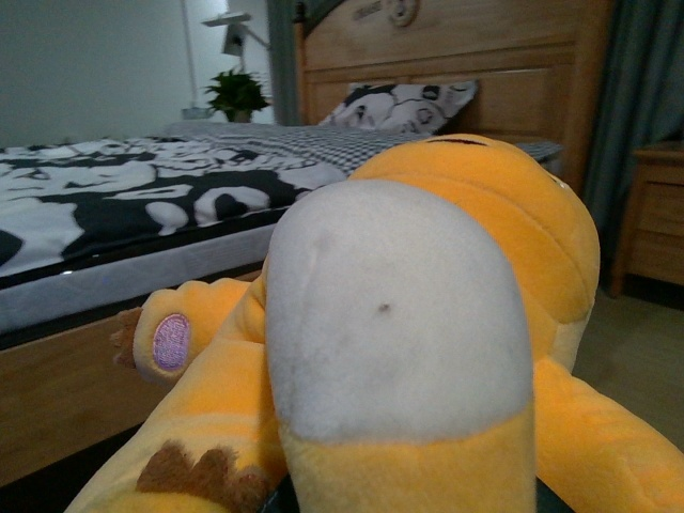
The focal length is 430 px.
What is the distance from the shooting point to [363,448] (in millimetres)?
72

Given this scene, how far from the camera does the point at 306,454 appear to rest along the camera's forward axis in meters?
0.077

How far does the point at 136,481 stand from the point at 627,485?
11.1 centimetres

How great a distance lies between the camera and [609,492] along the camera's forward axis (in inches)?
3.90

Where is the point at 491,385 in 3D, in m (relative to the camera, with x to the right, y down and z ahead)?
(0.025, 0.021, 0.072)

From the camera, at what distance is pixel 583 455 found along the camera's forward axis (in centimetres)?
10.5

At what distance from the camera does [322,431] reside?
7.4cm

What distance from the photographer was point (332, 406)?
73 mm

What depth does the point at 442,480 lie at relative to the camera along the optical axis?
7.0 centimetres

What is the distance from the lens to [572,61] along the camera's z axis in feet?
4.142

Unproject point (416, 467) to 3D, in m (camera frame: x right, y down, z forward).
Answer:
(0.012, 0.034, 0.070)

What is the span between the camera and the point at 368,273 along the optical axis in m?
0.070

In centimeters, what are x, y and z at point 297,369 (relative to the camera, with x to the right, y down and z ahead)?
(-0.8, 1.9, 7.5)
